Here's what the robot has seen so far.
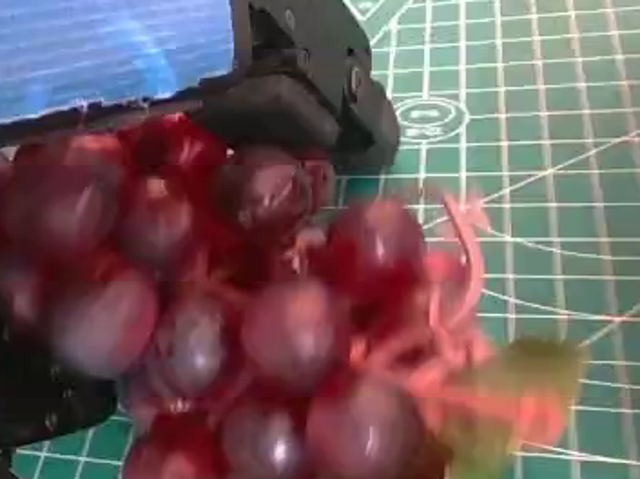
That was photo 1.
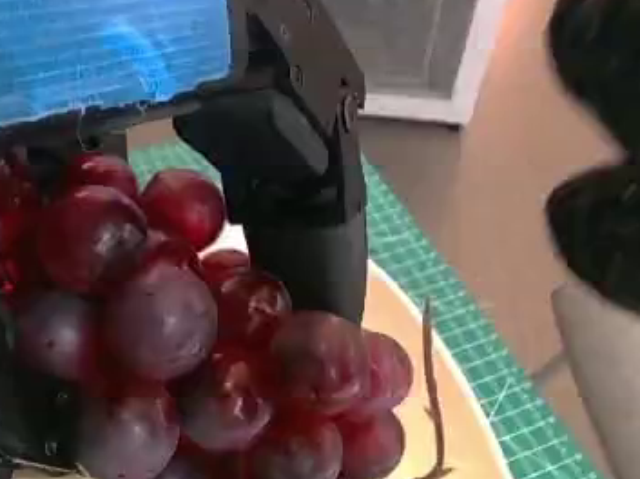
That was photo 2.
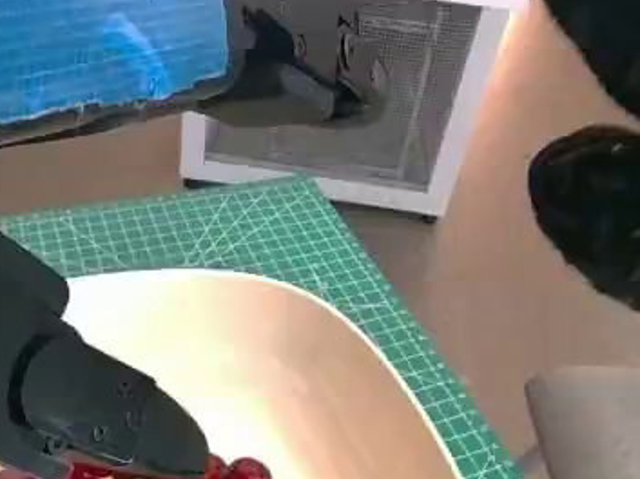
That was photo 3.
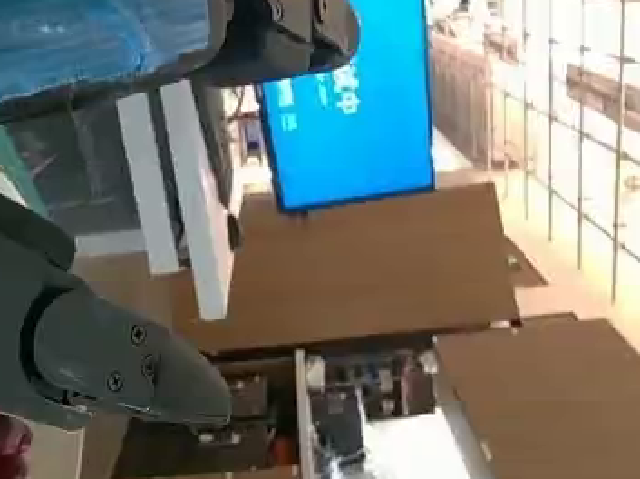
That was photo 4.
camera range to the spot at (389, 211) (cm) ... 369.8
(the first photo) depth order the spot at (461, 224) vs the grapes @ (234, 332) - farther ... spot at (461, 224)
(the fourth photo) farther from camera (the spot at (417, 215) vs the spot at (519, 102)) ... spot at (519, 102)
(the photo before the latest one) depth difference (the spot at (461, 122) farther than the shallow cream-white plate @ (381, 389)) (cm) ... 131.8
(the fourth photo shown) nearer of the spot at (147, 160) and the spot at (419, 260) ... spot at (147, 160)
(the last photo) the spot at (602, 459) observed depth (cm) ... 280.3
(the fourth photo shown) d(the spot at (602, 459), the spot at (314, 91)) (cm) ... 205.1
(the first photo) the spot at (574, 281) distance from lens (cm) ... 15.5
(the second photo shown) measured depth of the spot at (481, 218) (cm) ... 160.7
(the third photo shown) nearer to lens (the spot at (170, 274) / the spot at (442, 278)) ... spot at (170, 274)
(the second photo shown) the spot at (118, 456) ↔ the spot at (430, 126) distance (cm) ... 178.1
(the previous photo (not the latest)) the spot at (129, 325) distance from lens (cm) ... 32.9
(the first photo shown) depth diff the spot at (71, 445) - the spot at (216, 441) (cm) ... 3.7
